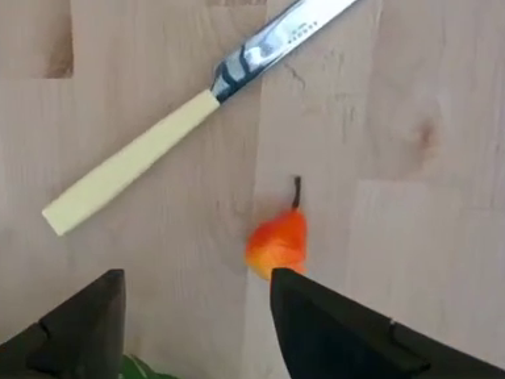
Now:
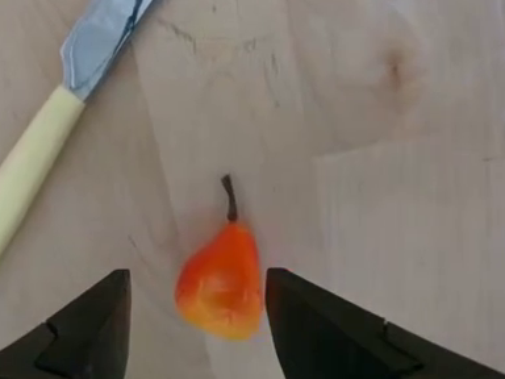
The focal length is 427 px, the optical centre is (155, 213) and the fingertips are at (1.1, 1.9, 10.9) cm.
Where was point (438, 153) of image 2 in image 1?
[438, 196]
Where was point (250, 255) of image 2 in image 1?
[302, 232]
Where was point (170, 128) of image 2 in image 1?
[270, 136]
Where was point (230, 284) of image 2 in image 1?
[289, 247]
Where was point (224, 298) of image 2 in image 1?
[283, 255]
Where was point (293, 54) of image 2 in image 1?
[365, 110]
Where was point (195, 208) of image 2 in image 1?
[270, 193]
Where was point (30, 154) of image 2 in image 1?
[167, 130]
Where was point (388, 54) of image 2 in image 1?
[424, 126]
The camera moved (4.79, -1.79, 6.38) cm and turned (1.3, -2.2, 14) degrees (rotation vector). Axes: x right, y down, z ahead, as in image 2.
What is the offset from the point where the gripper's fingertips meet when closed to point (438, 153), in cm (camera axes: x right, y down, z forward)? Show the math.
Match in image 1: (438, 196)
Lens distortion: small, but the parallax is too slight for a reliable depth
Depth ≈ 12.3 cm
Right of the camera ≈ 8.3 cm
Down from the camera ≈ -1.8 cm
From the fingertips = (right, down, depth) − fingertips = (8.3, -1.8, 12.3) − (1.1, 1.9, 10.9) = (7.2, -3.7, 1.4) cm
Between the fingers? no
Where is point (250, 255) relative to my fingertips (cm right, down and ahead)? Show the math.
Match in image 1: (302, 232)
Lens distortion: small
Without the rotation = (302, 232) rotated by (-1.3, 2.2, -14) degrees = (322, 203)
Disparity in x = 322 − 250 = 72 px
Pixels from centre = 322 − 155 = 167 px
Depth = (focal length × move right − pixels from centre × move ahead) ÷ disparity = (427 × 4.79 − 167 × 6.38) ÷ 72 = (2045.33 − 1065.46) ÷ 72 = 979.87 ÷ 72 = 13.6 cm
Right of the camera = (x − centre x) × depth ÷ focal length = (250 − 155) × 13.6 ÷ 427 = 3.0 cm
Down from the camera = (y − centre y) × depth ÷ focal length = (255 − 213) × 13.6 ÷ 427 = 1.3 cm
From the fingertips = (right, down, depth) − fingertips = (3.0, 1.3, 13.6) − (1.1, 1.9, 10.9) = (1.9, -0.6, 2.7) cm
Between the fingers? no
